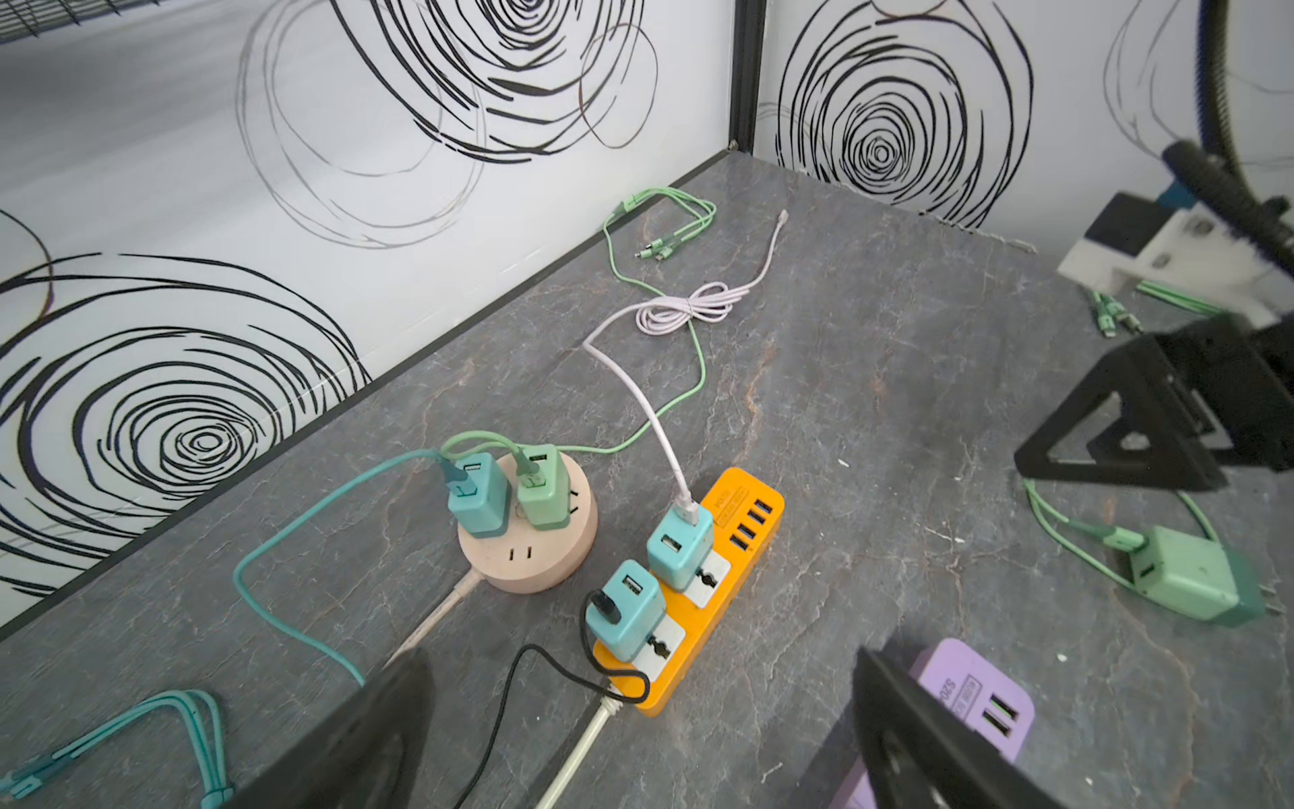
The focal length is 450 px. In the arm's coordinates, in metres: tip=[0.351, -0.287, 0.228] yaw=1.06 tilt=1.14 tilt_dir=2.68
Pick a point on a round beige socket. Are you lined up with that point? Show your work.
Round beige socket: pixel (523, 560)
Spot straight below the gripper: (671, 754)
Error right in the image ≈ -0.098 m
Error up in the image ≈ 0.102 m
Image right, in the arm's axes = (cos(yaw), sin(yaw)) = (cos(1.06), sin(1.06)) = (0.489, 0.872)
Image up, in the arm's axes = (-sin(yaw), cos(yaw)) = (-0.872, 0.489)
Move = error right × image right + error up × image up = -0.098 × (0.489, 0.872) + 0.102 × (-0.872, 0.489) = (-0.137, -0.036) m
New position = tip + move = (0.351, -0.287) + (-0.137, -0.036) = (0.214, -0.323) m
Distance to move = √((-0.137)² + (-0.036)²) = 0.142 m
Lined up (within 0.02 m)? 0.142 ≥ 0.02, so no
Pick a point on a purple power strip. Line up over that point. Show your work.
Purple power strip: pixel (977, 692)
Spot straight below the gripper: (671, 754)
Error right in the image ≈ 0.167 m
Error up in the image ≈ 0.021 m
Image right, in the arm's axes = (cos(yaw), sin(yaw)) = (cos(1.06), sin(1.06)) = (0.489, 0.872)
Image up, in the arm's axes = (-sin(yaw), cos(yaw)) = (-0.872, 0.489)
Move = error right × image right + error up × image up = 0.167 × (0.489, 0.872) + 0.021 × (-0.872, 0.489) = (0.063, 0.156) m
New position = tip + move = (0.351, -0.287) + (0.063, 0.156) = (0.414, -0.131) m
Distance to move = √(0.063² + 0.156²) = 0.168 m
Lined up before the move (within 0.02 m)? 0.168 ≥ 0.02, so no
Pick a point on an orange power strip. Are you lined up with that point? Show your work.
Orange power strip: pixel (743, 503)
Spot straight below the gripper: (671, 754)
Error right in the image ≈ 0.058 m
Error up in the image ≈ 0.132 m
Image right, in the arm's axes = (cos(yaw), sin(yaw)) = (cos(1.06), sin(1.06)) = (0.489, 0.872)
Image up, in the arm's axes = (-sin(yaw), cos(yaw)) = (-0.872, 0.489)
Move = error right × image right + error up × image up = 0.058 × (0.489, 0.872) + 0.132 × (-0.872, 0.489) = (-0.087, 0.115) m
New position = tip + move = (0.351, -0.287) + (-0.087, 0.115) = (0.264, -0.172) m
Distance to move = √((-0.087)² + 0.115²) = 0.144 m
Lined up (within 0.02 m)? 0.144 ≥ 0.02, so no
